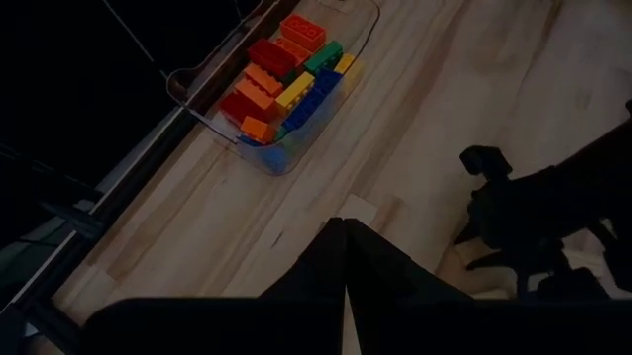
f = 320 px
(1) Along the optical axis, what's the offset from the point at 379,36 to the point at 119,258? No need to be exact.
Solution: approximately -135 mm
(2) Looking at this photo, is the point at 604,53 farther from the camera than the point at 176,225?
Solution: yes
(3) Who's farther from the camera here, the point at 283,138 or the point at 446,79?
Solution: the point at 446,79
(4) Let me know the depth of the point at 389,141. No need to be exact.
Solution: approximately 464 mm
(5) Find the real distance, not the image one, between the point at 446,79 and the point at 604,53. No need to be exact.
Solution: approximately 262 mm
